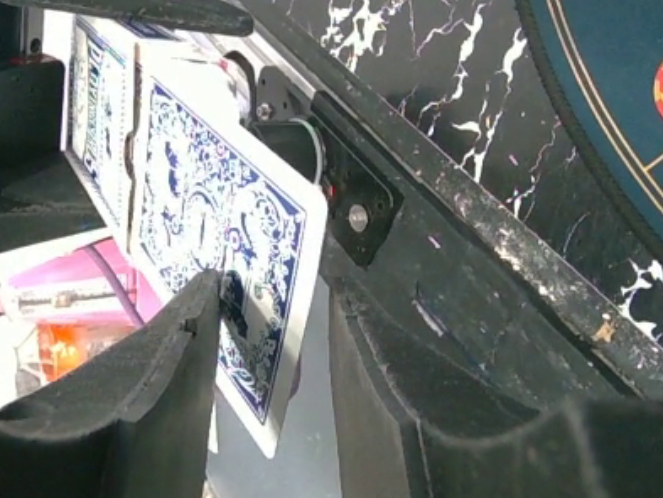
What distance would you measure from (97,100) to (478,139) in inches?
10.09

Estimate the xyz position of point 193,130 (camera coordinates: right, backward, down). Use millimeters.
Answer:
(-33, -154, -28)

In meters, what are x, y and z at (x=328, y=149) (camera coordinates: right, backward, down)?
(-0.003, -0.515, -0.078)

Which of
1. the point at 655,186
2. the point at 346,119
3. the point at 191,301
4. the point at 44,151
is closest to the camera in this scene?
the point at 191,301

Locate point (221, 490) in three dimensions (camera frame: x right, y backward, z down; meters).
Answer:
(-0.127, -0.773, 0.277)

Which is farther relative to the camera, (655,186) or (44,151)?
(655,186)

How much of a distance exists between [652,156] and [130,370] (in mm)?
292

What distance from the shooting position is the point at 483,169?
401 millimetres

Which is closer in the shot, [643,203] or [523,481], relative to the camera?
[523,481]

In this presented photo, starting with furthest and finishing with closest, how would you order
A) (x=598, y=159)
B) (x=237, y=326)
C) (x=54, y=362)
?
1. (x=54, y=362)
2. (x=598, y=159)
3. (x=237, y=326)

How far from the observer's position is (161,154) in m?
0.170

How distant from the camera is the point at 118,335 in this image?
2.483ft

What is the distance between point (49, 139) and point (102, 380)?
173 mm

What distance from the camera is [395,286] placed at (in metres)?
0.481

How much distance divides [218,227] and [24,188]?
107mm

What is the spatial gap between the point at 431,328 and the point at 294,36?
262 mm

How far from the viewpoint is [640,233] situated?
0.325m

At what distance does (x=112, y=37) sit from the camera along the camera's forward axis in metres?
0.184

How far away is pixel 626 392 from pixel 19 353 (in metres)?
0.664

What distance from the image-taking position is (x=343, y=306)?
12.2cm

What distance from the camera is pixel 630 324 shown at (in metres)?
0.343

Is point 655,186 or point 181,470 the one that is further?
point 655,186

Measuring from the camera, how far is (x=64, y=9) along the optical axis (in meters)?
0.187
